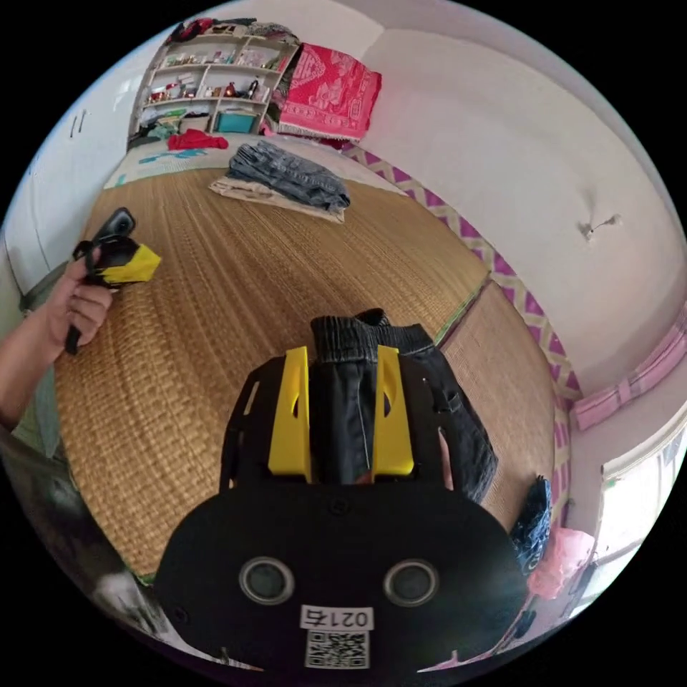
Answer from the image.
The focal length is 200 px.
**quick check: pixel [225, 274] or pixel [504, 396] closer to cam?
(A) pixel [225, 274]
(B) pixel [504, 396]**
(A) pixel [225, 274]

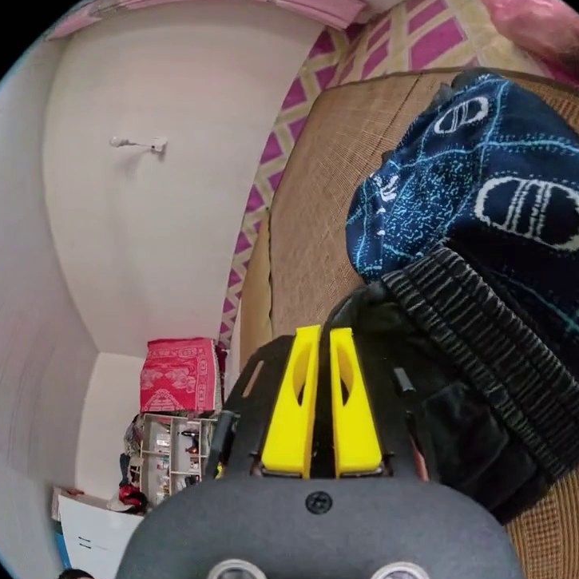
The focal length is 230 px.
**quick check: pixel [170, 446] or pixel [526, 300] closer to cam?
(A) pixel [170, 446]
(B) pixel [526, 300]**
(B) pixel [526, 300]

